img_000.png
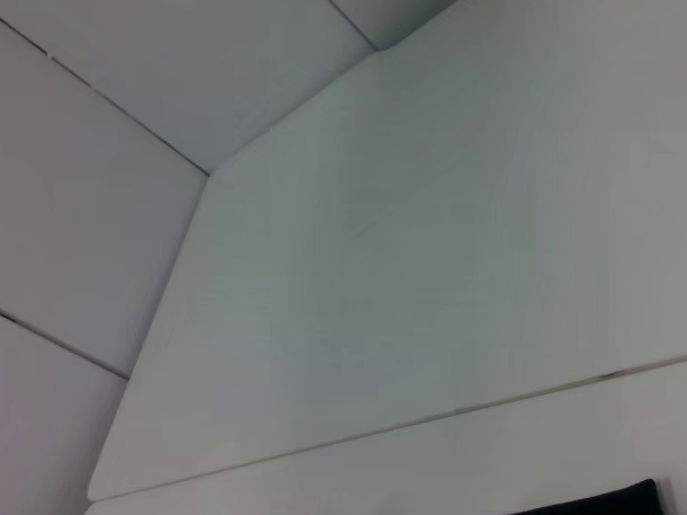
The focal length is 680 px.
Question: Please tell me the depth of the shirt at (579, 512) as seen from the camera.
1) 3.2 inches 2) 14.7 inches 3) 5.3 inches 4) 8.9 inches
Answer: 2

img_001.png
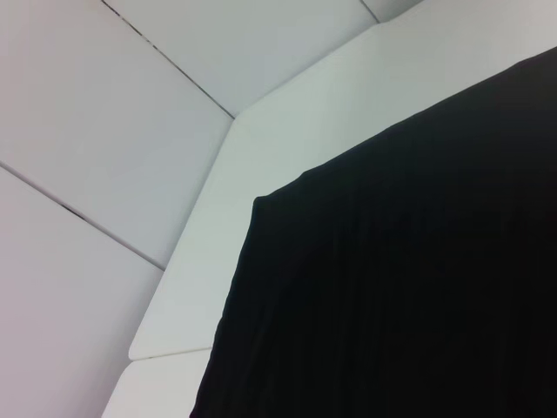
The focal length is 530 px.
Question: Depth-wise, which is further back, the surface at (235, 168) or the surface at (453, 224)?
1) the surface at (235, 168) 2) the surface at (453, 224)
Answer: 1

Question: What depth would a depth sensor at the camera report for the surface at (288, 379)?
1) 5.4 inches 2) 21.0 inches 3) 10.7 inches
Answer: 2

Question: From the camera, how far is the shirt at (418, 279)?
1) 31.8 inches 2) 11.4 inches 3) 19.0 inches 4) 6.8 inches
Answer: 3

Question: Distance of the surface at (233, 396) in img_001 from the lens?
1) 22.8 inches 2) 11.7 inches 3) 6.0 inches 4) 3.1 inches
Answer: 1

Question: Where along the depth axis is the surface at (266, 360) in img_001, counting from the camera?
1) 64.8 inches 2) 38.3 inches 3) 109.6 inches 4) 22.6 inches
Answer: 4

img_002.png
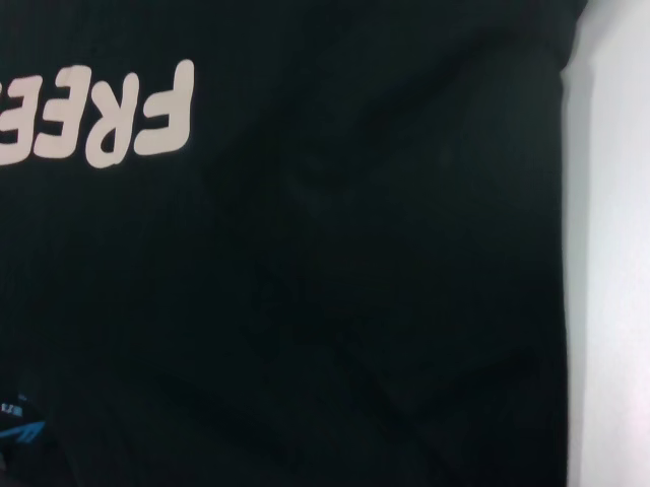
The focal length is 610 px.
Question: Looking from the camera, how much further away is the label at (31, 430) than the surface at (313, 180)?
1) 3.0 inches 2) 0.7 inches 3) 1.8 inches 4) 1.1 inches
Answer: 3

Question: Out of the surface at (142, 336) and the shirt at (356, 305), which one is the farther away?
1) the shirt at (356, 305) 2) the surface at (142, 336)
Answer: 2

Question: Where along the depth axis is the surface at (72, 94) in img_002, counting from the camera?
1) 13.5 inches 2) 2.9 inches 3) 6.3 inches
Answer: 1

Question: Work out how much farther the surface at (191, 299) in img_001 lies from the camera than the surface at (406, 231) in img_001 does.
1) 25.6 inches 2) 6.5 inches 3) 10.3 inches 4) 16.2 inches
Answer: 3

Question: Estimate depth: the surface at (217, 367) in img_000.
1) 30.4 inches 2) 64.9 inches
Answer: 1

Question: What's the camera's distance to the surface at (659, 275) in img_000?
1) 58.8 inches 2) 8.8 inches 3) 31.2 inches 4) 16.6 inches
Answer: 4

